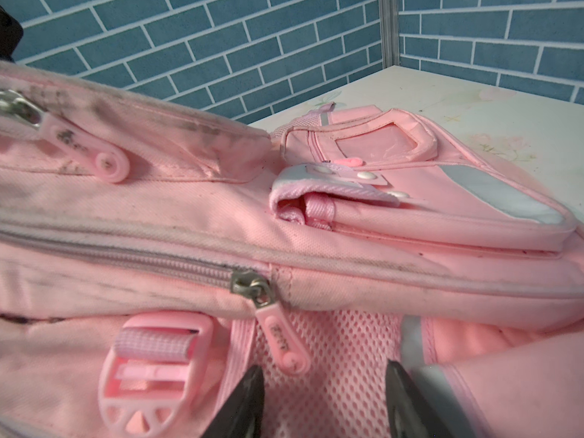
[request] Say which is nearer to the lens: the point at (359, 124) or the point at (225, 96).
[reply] The point at (359, 124)
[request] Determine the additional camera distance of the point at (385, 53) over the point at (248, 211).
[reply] About 54.7cm
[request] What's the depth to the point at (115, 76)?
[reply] About 57.7cm
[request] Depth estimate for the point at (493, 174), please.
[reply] About 17.7cm
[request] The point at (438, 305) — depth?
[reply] About 10.2cm
